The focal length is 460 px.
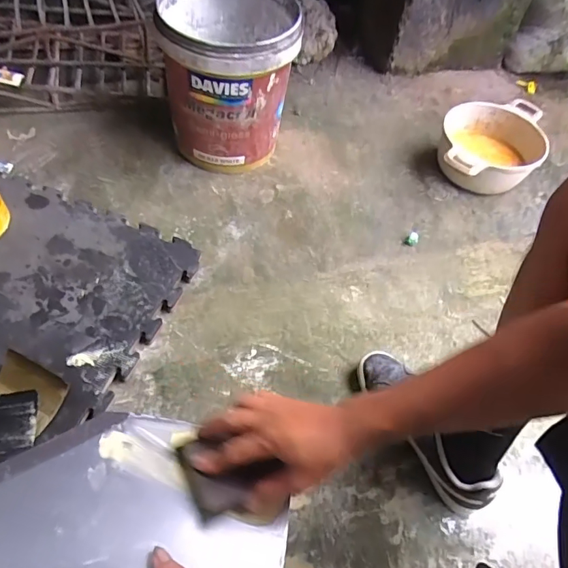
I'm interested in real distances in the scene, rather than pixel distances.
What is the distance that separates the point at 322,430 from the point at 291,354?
427 millimetres

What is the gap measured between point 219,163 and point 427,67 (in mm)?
834

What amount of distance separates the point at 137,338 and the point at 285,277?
0.327 m

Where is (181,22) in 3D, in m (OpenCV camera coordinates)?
(-0.231, -0.584, 1.065)

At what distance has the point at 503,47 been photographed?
1.552 metres

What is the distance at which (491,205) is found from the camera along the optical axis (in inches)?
47.01

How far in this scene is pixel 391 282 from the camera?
99.7cm

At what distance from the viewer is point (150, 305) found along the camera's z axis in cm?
85.1

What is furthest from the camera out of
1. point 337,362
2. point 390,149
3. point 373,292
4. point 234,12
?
point 390,149

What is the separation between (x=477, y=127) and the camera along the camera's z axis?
4.133ft

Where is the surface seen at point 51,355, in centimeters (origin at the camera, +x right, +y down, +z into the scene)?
(-39.5, 12.2, 76.1)

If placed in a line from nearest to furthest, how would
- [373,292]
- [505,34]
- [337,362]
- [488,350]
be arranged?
[488,350] < [337,362] < [373,292] < [505,34]

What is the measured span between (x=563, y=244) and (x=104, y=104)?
45.03 inches

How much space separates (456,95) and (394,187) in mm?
513

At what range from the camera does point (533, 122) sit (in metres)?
1.254

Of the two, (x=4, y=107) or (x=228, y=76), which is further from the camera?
(x=4, y=107)

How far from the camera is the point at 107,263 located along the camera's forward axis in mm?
895

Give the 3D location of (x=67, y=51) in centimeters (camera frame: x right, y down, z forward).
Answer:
(-61.9, -65.8, 132.9)

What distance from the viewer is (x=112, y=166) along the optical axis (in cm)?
110.4

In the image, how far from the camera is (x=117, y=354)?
779 millimetres

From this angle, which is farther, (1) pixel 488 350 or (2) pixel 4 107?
(2) pixel 4 107

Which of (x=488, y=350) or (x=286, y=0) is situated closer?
(x=488, y=350)

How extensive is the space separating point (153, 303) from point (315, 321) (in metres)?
0.312
